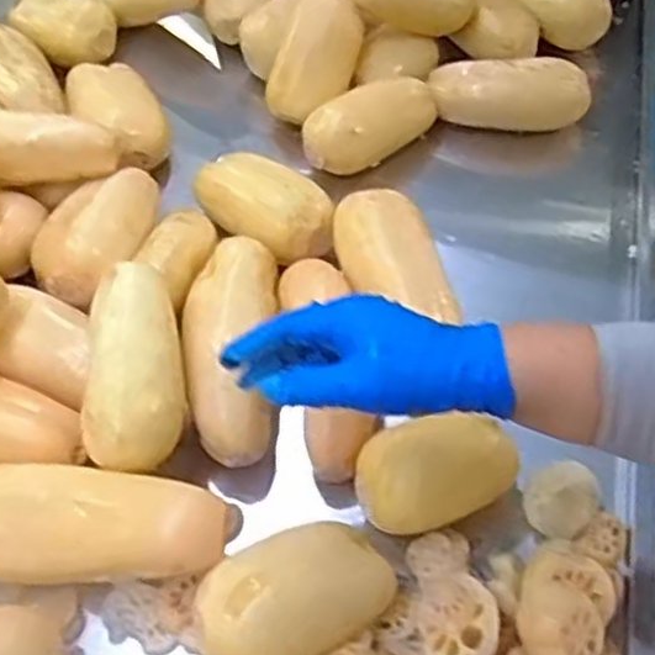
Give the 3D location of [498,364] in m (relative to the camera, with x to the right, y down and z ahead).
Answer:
(0.095, 0.020, 0.470)

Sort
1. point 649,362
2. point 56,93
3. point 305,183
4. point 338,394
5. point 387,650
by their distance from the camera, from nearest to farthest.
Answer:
point 649,362
point 338,394
point 387,650
point 305,183
point 56,93

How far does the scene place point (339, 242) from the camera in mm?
747

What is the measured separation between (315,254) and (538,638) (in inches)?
14.61

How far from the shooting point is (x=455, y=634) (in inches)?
21.73

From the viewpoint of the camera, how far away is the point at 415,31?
2.955 ft

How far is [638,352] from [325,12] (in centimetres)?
54.6

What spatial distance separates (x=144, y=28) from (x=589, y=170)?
1.766 ft

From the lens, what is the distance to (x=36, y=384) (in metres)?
0.685

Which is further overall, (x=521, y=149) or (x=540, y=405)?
(x=521, y=149)

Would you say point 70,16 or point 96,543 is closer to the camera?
point 96,543

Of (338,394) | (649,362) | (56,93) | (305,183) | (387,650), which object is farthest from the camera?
(56,93)

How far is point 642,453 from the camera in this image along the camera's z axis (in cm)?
47.6

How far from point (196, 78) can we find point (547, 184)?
1.383 ft

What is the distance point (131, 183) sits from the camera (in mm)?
778

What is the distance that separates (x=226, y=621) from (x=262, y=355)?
0.535 feet

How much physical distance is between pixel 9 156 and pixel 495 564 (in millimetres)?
527

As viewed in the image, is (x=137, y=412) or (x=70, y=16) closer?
(x=137, y=412)

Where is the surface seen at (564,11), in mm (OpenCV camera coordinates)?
(264, -352, 917)

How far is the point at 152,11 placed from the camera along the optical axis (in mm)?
969

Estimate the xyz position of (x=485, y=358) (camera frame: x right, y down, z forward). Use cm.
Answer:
(8.8, 1.7, 47.4)

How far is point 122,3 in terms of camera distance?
0.959 meters

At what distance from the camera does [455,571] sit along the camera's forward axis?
60.1 cm
